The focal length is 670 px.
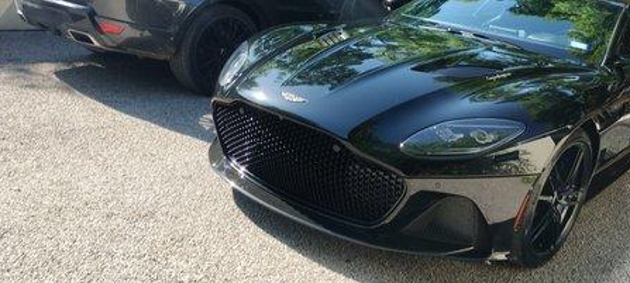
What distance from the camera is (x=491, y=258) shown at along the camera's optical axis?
9.41ft

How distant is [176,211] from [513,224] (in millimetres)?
1622

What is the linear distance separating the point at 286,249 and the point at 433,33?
1.76 metres

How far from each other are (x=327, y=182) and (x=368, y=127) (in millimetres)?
319

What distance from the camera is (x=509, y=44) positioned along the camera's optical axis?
12.9ft

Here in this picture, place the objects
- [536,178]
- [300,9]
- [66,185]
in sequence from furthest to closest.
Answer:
[300,9]
[66,185]
[536,178]

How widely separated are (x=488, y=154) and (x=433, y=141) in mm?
232

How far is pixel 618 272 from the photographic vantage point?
3317 mm

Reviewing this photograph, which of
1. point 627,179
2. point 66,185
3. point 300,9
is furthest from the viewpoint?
point 300,9

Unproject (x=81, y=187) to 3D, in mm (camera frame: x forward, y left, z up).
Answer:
(3536, 1202, -238)

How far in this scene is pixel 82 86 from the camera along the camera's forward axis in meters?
5.42

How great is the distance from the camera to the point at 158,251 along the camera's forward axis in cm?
299

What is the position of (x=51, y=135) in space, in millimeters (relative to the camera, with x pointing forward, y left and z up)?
(4227, 1619, 36)

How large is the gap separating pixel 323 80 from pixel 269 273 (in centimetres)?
94

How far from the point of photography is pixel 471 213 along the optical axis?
111 inches

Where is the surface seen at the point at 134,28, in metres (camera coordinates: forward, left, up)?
(4.98, 1.32, 0.83)

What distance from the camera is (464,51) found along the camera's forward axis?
3695mm

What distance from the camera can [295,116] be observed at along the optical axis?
117 inches

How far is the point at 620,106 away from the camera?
11.9ft

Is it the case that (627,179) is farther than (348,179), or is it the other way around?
(627,179)

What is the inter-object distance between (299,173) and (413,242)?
604 millimetres

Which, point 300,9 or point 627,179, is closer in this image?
point 627,179

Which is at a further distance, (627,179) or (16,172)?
(627,179)
